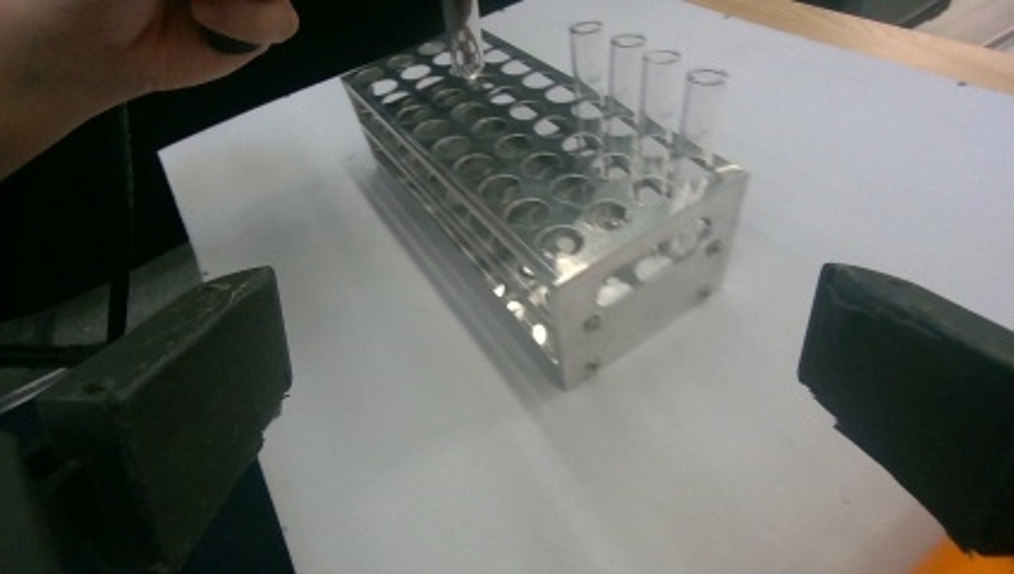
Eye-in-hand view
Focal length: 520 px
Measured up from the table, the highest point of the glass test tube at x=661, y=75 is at 4.4 inches.
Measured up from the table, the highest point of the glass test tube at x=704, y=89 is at 4.4 inches.
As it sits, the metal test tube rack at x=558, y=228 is 2.9 inches tall.
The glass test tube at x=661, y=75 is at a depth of 8.4 inches.
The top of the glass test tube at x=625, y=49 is 4.4 inches above the table.
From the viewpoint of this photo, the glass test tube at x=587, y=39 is 9.5 inches away.
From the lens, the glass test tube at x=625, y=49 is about 8.8 inches away.
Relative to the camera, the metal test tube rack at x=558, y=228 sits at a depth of 8.3 inches.
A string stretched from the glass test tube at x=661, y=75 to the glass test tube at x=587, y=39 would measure 1.9 inches.
